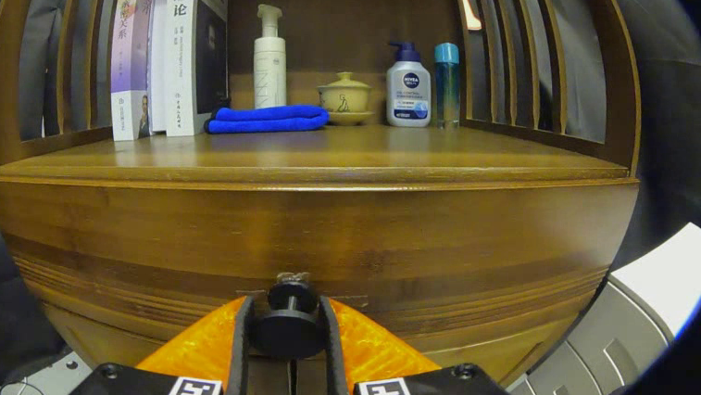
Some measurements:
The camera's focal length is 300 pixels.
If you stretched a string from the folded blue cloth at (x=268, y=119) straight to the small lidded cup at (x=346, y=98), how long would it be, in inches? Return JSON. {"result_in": 4.8}
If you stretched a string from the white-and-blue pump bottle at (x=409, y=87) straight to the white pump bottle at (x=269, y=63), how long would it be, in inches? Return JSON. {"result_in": 7.6}
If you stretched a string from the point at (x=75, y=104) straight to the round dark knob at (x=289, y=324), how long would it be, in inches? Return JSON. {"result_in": 13.8}
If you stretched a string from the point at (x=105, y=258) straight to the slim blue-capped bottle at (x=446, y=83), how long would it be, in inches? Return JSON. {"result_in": 18.0}
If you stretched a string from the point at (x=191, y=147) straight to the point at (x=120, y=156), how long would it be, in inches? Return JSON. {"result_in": 2.2}
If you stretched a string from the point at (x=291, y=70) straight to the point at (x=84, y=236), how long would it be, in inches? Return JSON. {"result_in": 16.6}
